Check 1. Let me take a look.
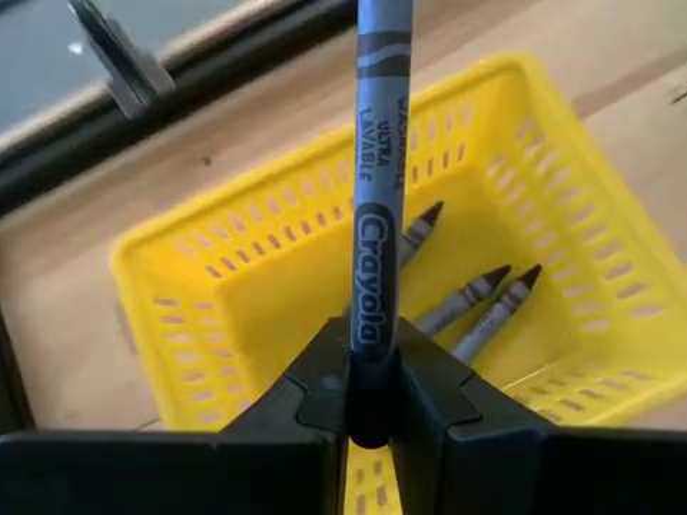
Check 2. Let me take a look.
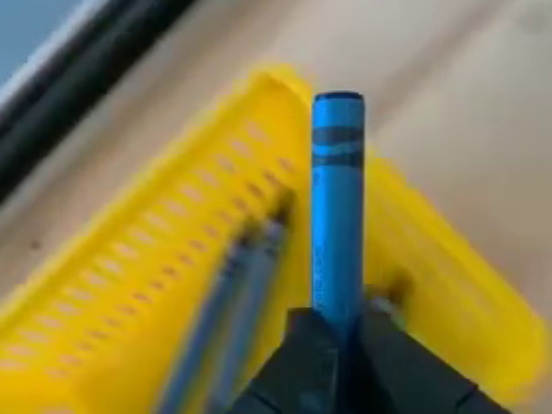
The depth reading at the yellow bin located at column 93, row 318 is twenty-two centimetres.
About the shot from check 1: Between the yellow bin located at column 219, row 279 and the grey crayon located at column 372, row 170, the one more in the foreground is the grey crayon.
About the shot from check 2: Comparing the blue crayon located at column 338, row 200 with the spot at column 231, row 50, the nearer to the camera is the blue crayon located at column 338, row 200.
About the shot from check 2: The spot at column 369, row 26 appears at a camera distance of twenty-five centimetres.
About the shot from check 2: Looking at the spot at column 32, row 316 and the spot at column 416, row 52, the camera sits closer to the spot at column 32, row 316.
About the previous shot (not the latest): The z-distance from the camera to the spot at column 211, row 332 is eighteen centimetres.
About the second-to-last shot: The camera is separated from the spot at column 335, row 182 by seventeen centimetres.
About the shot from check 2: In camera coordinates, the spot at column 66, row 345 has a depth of twenty-two centimetres.
